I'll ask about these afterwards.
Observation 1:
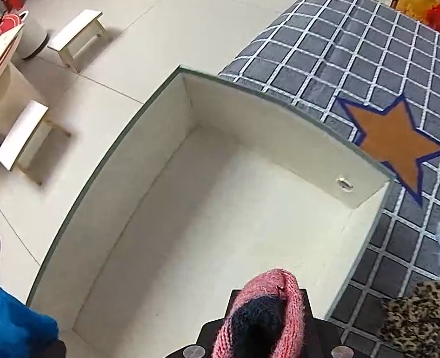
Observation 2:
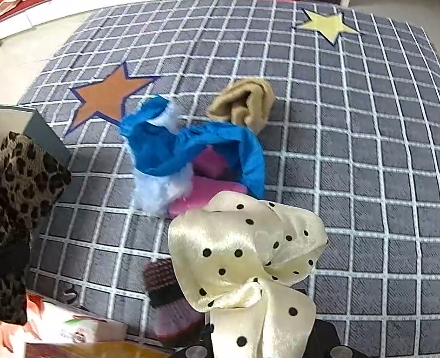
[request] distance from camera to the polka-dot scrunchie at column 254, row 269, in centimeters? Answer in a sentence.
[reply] That's 7.8 cm.
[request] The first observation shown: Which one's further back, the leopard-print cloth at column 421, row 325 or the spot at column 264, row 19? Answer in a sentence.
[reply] The spot at column 264, row 19 lies farther out.
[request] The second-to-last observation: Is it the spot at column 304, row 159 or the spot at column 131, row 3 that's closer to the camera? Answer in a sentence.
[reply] It looks like the spot at column 304, row 159 is nearer.
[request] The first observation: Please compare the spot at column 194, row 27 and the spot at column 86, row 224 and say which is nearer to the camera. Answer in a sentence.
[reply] It's the spot at column 86, row 224.
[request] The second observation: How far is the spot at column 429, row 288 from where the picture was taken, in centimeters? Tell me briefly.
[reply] Close to 22.6 cm.
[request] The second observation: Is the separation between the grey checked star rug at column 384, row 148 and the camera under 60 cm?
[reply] Yes
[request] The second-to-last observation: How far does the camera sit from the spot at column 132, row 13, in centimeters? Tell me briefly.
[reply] 141.4 cm or so.
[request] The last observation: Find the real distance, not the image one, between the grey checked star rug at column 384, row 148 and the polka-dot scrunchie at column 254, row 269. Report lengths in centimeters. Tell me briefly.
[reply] Around 31.3 cm.
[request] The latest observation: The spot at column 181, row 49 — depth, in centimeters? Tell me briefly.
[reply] About 44.1 cm.
